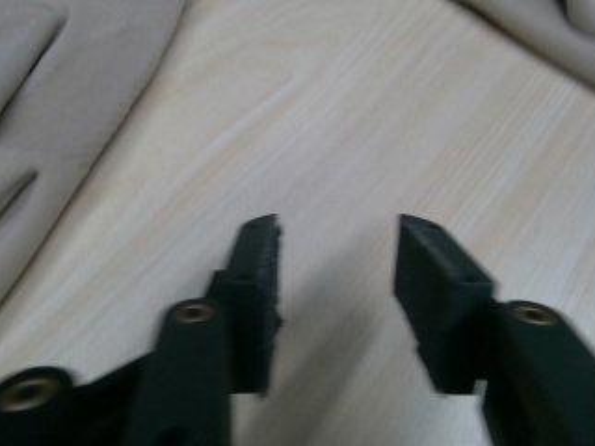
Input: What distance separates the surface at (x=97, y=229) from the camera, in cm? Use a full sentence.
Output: The range from the camera to the surface at (x=97, y=229) is 13.5 cm.
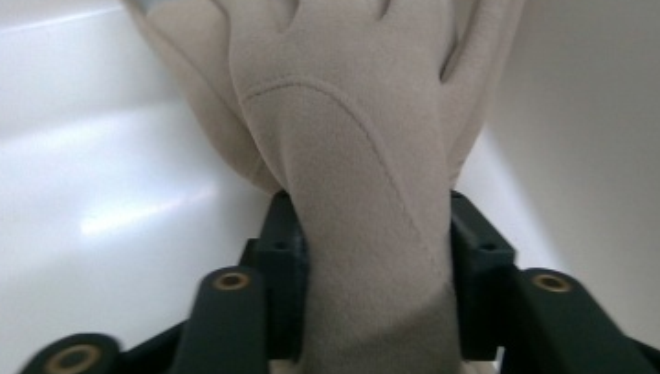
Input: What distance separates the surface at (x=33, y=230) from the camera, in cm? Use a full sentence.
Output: The range from the camera to the surface at (x=33, y=230) is 15.6 cm.
